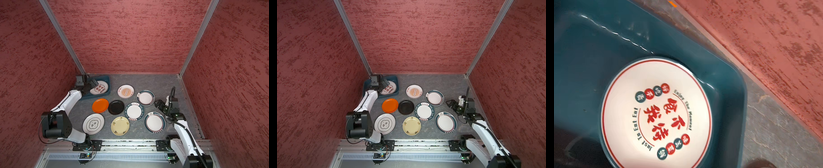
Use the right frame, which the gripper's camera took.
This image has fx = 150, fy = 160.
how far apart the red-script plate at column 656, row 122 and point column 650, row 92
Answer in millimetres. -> distance from the red-script plate at column 656, row 122 to point column 650, row 92 is roughly 51 mm
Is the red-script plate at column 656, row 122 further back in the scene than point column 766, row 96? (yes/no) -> No
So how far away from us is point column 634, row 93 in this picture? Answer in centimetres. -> Looking through the camera, point column 634, row 93 is about 25 cm away.
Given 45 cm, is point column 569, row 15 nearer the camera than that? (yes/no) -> Yes
